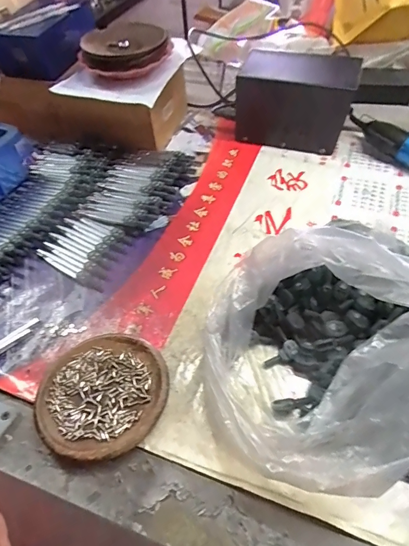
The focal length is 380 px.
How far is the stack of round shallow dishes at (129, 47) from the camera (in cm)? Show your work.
Edge pixels: (79, 50), (167, 50)
Actual span ≈ 12.8 cm
Apparent span = 167 − 79 = 88 px
Depth = focal length × actual span / apparent span = 380 × 12.8 / 88 = 55.3 cm
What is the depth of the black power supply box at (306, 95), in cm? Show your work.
Edge pixels: (235, 86), (358, 86)
Actual span ≈ 18.2 cm
Apparent span = 358 − 235 = 123 px
Depth = focal length × actual span / apparent span = 380 × 18.2 / 123 = 56.2 cm
